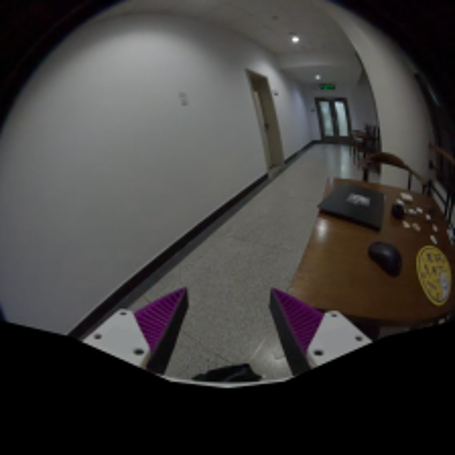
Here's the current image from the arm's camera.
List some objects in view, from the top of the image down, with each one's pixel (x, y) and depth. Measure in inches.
glass double door: [334, 114]; 190.8 in
black laptop: [362, 206]; 18.3 in

